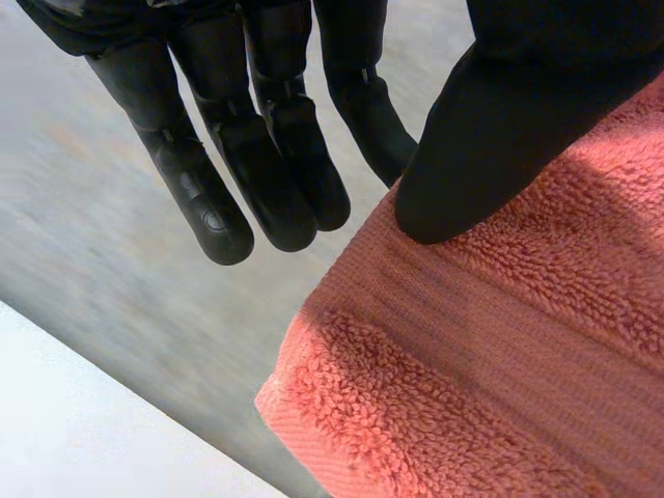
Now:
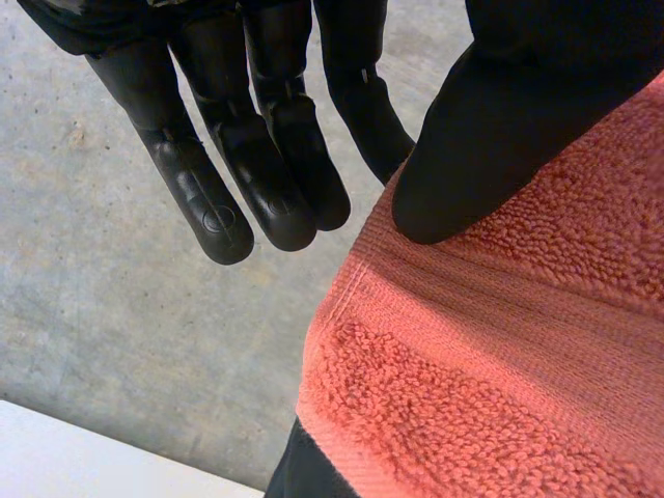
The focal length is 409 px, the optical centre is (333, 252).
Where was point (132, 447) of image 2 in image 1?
[201, 440]
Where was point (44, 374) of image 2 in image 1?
[143, 359]
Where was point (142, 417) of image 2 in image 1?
[213, 416]
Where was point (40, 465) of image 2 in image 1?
[136, 439]
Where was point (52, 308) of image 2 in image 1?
[165, 306]
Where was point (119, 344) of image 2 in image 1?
[211, 349]
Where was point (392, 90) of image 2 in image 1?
hidden
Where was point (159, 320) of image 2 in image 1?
[249, 336]
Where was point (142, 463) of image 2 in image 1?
[209, 456]
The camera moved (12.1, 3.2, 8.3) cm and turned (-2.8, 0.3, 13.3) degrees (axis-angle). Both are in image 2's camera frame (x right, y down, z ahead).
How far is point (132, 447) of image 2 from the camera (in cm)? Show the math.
Same point in image 1: (201, 440)
Lens distortion: small
With the camera's turn undone = (201, 440) rotated by (2.8, -0.3, -13.3) degrees = (245, 441)
Shift in x = 245 - 132 = 113 px
Pixels from centre = 245 - 333 = -88 px
Depth = (focal length * move right - pixels from centre * move ahead) / shift = (409 * 12.1 - (-88) * 8.3) / 113 = (4948.9 - (-730.4)) / 113 = 5679.3 / 113 = 50.3 cm
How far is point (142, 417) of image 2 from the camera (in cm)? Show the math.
Same point in image 1: (213, 416)
Lens distortion: small
With the camera's turn undone = (213, 416) rotated by (2.8, -0.3, -13.3) degrees = (251, 416)
Shift in x = 251 - 142 = 109 px
Pixels from centre = 251 - 333 = -82 px
Depth = (focal length * move right - pixels from centre * move ahead) / shift = (409 * 12.1 - (-82) * 8.3) / 109 = (4948.9 - (-680.6)) / 109 = 5629.5 / 109 = 51.6 cm
